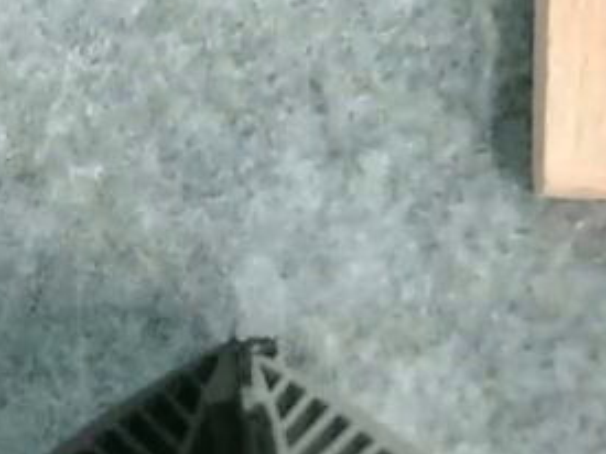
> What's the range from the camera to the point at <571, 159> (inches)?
5.0 in
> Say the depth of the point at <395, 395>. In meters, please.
0.135 m
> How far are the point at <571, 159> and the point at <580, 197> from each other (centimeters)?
0.7 cm
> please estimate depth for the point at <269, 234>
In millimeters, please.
137 mm
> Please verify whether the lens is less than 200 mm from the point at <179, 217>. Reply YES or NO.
YES
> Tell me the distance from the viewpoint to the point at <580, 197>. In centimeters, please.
13.2 cm
